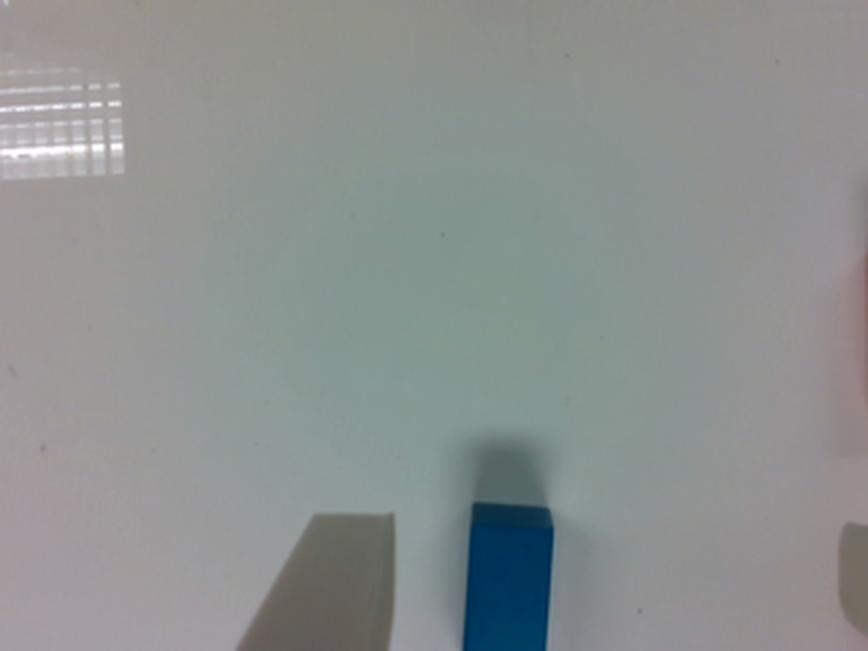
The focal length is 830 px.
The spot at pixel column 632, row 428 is 0 millimetres above the table.
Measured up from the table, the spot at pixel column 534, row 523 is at 21 millimetres.
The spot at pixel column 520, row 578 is 26 millimetres above the table.
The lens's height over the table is 309 millimetres.
